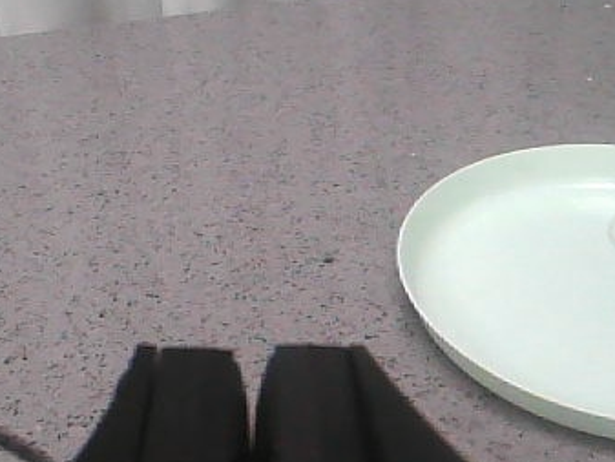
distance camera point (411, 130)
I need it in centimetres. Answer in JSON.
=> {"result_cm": 51.4}
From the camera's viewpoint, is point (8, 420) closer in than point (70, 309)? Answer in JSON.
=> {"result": true}
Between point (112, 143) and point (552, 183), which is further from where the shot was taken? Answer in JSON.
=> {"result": "point (112, 143)"}
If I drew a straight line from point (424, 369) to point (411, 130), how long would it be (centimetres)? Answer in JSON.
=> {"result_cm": 19.4}
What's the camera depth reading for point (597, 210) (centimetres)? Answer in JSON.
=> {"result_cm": 43.6}
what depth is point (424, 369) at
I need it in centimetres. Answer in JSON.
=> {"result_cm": 35.6}
